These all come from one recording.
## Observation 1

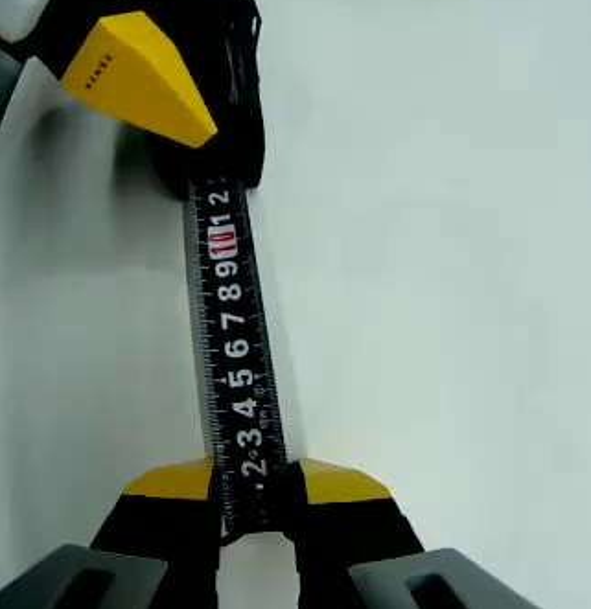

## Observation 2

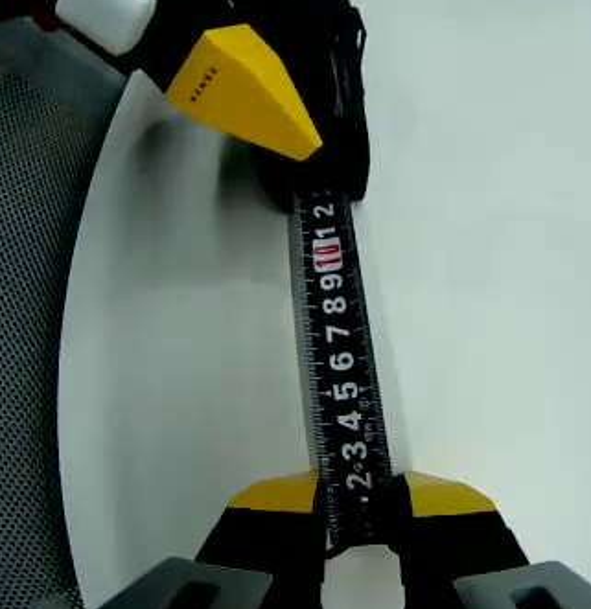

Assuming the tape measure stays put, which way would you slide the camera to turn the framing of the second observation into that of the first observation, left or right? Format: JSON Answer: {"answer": "right"}
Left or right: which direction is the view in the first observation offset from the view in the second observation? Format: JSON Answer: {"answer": "right"}
